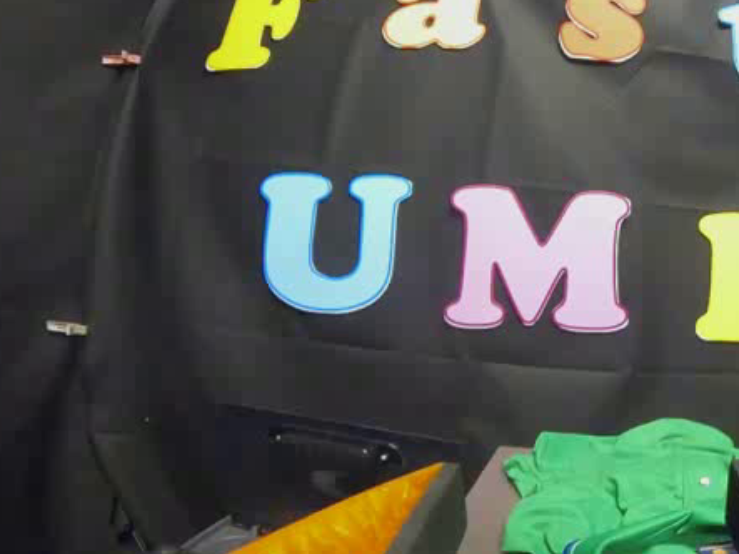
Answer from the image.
How far is the surface at (479, 2) from me, looking through this camera? Tell me briefly.
Answer:
It's about 1.090 m away.
Tell me the distance from the viewpoint to the surface at (314, 372). Tell me briefly.
Answer:
That's 1.096 m.
Guess how far the surface at (537, 516) is from the lens. Tell me briefly.
Answer:
Somewhere near 0.400 m.
Is the gap between the camera and the surface at (291, 114) smaller than 2.4 m? Reply YES or NO.
Answer:
YES
Compute the depth of the surface at (621, 206) in camera coordinates. Tell me briefly.
Answer:
That's 0.965 m.
